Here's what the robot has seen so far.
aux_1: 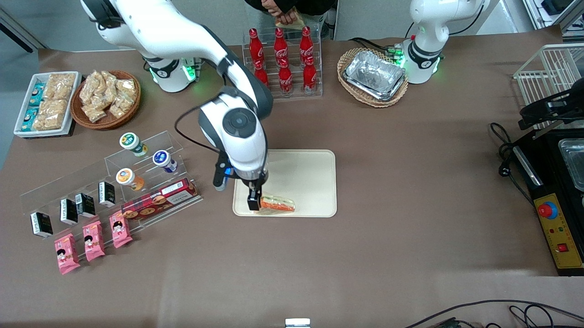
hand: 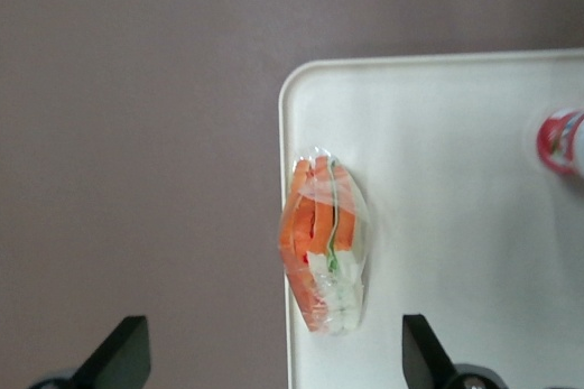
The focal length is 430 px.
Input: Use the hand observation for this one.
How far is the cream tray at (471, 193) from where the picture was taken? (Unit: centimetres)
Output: 34.5
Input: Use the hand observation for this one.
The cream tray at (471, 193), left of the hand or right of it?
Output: right
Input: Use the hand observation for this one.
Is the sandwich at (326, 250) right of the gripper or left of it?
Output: right
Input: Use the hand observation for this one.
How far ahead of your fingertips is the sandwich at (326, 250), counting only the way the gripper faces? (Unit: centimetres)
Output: 12.9
